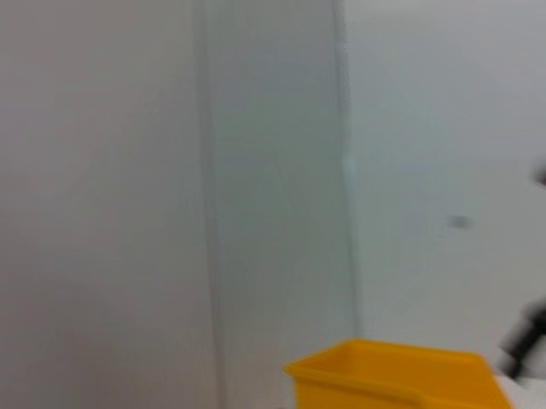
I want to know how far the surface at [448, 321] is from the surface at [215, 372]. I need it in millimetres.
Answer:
476mm.
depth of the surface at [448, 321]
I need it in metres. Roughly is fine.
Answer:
0.95m.
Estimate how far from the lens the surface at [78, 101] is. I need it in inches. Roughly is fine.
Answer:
21in.
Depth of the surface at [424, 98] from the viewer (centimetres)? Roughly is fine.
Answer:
96cm.
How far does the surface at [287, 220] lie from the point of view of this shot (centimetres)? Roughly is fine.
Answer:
85cm.
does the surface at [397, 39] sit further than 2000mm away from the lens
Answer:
No.
